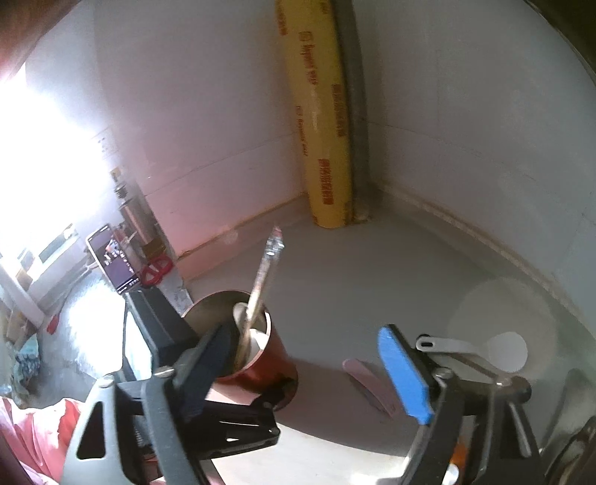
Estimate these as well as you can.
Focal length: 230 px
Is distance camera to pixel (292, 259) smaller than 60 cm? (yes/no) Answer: Yes.
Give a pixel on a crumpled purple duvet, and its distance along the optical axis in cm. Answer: The camera can't see the crumpled purple duvet from here.
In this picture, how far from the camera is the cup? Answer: 17.6 cm.
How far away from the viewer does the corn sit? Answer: No corn in view, so I can't say.
